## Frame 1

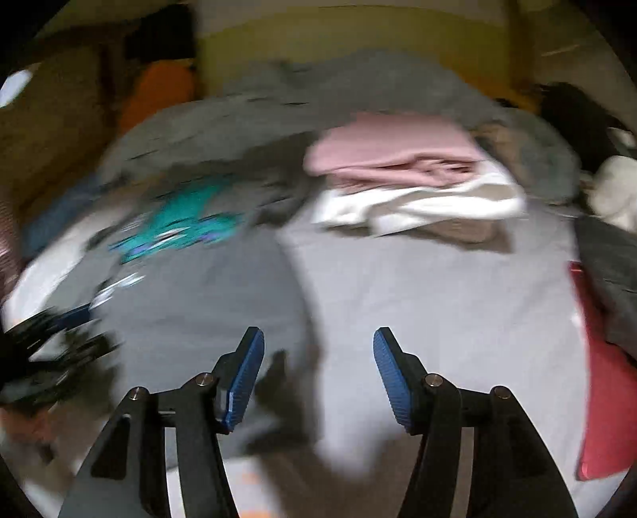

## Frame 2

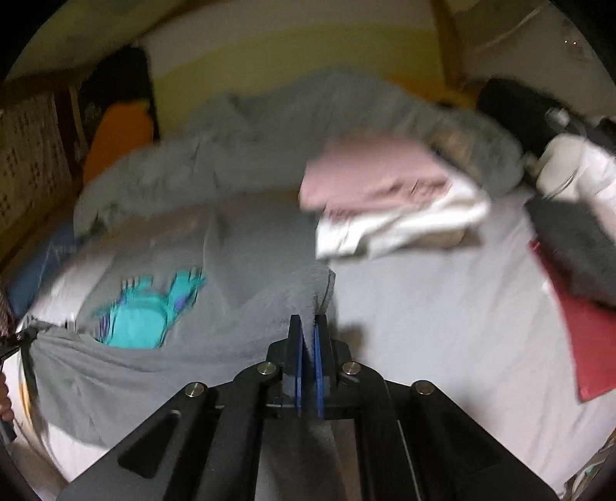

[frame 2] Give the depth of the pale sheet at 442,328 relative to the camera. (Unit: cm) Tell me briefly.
Looks like 17.3 centimeters.
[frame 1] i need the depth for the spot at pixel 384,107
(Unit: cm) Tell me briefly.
Depth: 48.4 centimeters.
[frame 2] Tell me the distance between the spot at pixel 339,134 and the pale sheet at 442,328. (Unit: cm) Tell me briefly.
It's about 52.0 centimeters.
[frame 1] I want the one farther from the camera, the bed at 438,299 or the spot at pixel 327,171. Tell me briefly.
I think the spot at pixel 327,171.
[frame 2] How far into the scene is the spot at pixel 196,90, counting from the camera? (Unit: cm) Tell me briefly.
The depth is 79.6 centimeters.
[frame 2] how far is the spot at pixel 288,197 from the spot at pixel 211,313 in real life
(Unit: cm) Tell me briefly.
Best guess: 29.8 centimeters.
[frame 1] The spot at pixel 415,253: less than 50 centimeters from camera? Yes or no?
yes
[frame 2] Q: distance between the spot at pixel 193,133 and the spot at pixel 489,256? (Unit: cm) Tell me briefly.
It comes to 102.1 centimeters.
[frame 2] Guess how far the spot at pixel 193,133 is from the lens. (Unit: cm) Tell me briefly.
About 78.2 centimeters.
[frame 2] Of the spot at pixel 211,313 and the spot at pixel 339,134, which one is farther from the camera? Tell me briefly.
Farther: the spot at pixel 339,134
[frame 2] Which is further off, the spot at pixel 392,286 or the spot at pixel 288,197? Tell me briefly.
The spot at pixel 288,197 is further away.
